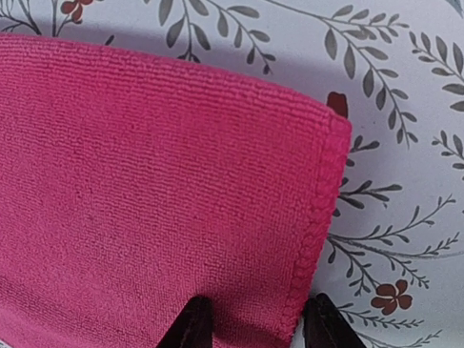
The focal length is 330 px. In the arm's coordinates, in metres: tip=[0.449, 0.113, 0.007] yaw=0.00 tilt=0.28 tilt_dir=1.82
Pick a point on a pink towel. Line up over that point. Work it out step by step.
Pink towel: pixel (124, 183)
Going straight down, the gripper lands at: (258, 309)
Error right in the image ≈ -0.037 m
Error up in the image ≈ 0.043 m
Image right, in the arm's axes = (cos(yaw), sin(yaw)) = (cos(0.00), sin(0.00)) = (1.000, 0.000)
Image up, in the arm's axes = (-sin(yaw), cos(yaw)) = (0.000, 1.000)
Move = error right × image right + error up × image up = -0.037 × (1.000, 0.000) + 0.043 × (0.000, 1.000) = (-0.037, 0.043) m
New position = tip + move = (0.449, 0.113) + (-0.037, 0.043) = (0.412, 0.156) m
Distance to move = √((-0.037)² + 0.043²) = 0.057 m
Already lined up (within 0.02 m)? 0.057 ≥ 0.02, so no
